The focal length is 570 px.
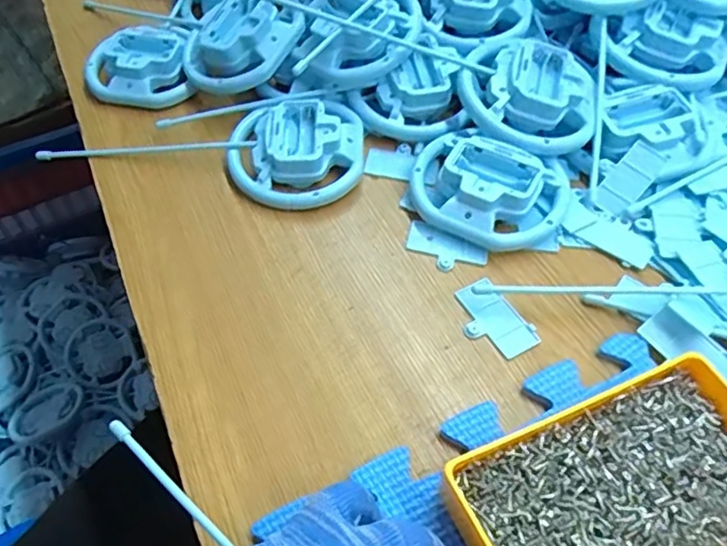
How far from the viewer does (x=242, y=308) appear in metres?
0.359

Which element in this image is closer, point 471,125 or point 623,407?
point 623,407

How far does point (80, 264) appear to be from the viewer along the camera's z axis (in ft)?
3.386

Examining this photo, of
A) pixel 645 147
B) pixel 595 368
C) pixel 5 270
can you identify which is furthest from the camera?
pixel 5 270

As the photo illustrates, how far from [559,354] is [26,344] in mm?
825

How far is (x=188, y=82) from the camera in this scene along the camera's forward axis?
0.471 m

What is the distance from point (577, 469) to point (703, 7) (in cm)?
38.8

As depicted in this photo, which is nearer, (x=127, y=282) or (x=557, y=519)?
(x=557, y=519)

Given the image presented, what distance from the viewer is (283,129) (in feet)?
1.383

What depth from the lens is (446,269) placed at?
1.276ft

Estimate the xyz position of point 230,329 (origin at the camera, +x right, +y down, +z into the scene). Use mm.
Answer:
(-83, 35, 350)

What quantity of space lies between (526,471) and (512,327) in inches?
4.19

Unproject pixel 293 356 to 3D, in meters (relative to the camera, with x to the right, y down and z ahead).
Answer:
(-0.043, 0.050, 0.342)

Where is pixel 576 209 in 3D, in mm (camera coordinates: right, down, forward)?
(145, -44, 418)

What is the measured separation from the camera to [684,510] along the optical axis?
0.279 meters

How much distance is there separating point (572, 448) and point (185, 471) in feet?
0.639

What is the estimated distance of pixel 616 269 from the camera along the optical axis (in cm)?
39.9

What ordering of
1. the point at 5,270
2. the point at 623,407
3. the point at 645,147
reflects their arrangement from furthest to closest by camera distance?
1. the point at 5,270
2. the point at 645,147
3. the point at 623,407

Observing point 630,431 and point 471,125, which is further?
point 471,125

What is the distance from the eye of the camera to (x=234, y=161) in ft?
1.384

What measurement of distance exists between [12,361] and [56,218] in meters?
0.314

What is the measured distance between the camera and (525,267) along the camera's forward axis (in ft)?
1.310

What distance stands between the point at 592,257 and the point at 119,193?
0.340 metres
